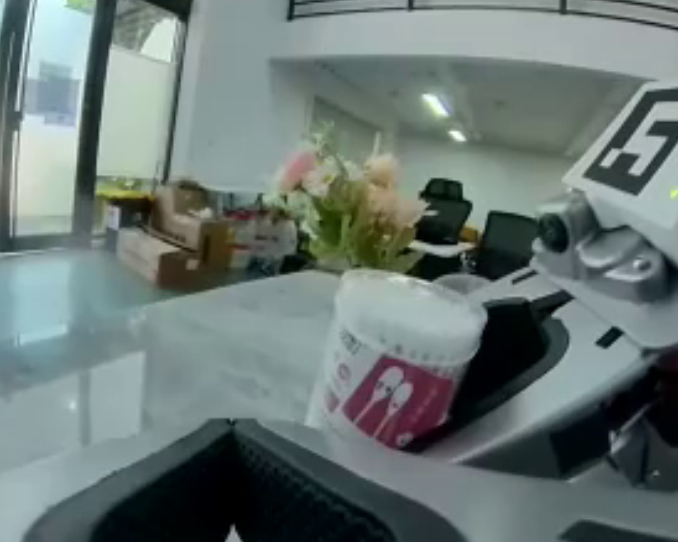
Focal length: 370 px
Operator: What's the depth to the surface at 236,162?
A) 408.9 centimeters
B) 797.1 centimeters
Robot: A)
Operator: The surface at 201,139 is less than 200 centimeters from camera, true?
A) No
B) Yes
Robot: A)
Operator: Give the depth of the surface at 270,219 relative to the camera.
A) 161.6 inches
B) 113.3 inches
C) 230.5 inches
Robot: A)
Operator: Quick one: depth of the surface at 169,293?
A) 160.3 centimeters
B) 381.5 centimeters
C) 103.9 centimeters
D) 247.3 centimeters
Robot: D)
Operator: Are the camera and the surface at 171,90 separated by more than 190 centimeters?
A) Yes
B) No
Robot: A)
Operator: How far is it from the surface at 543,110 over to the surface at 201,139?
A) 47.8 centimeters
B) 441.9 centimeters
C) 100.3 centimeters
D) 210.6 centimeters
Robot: B)
